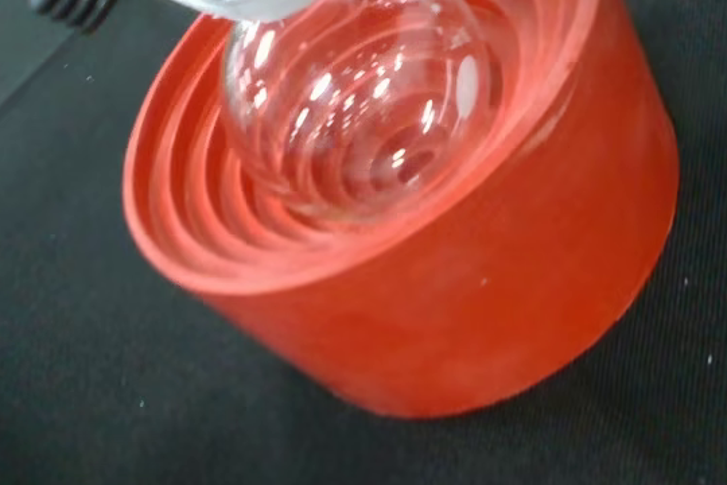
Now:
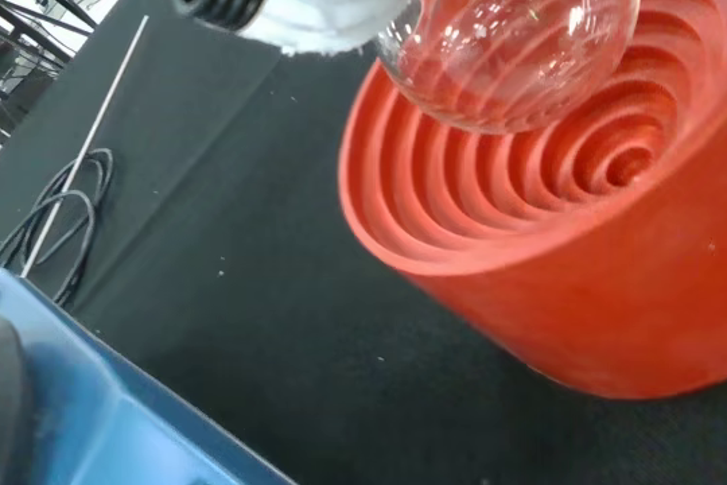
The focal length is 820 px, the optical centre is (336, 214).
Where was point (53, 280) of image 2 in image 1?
out of view
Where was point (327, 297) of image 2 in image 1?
[97, 320]
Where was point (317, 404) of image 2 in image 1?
[69, 447]
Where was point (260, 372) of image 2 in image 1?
[13, 399]
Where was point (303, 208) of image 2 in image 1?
[84, 209]
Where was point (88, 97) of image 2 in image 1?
out of view
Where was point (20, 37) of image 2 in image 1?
out of view
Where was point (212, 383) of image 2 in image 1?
out of view
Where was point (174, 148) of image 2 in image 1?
out of view
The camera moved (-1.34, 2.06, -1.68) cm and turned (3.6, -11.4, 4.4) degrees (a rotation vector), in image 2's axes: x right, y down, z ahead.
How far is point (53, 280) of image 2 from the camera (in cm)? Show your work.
Same point in image 1: out of view, so can't triangulate
Depth ≈ 40.5 cm
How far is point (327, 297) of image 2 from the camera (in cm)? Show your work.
Same point in image 1: (97, 320)
Lens distortion: small
With the camera's turn undone = (97, 320) rotated by (-3.6, 11.4, -4.4) degrees = (275, 380)
Shift in y = 380 − 297 = 83 px
Pixels from centre = 380 − 214 = 166 px
Depth = (focal length × move down − pixels from centre × move ahead) ÷ shift = (820 × 2.06 − 166 × (-1.68)) ÷ 83 = (1689.2 − (-278.88)) ÷ 83 = 1968.08 ÷ 83 = 23.7 cm
